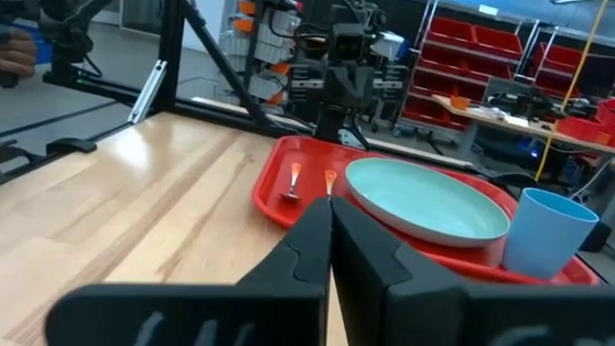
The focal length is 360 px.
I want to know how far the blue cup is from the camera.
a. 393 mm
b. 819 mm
a. 393 mm

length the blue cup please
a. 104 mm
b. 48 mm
a. 104 mm

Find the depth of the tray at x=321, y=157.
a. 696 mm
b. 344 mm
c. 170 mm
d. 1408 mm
a. 696 mm

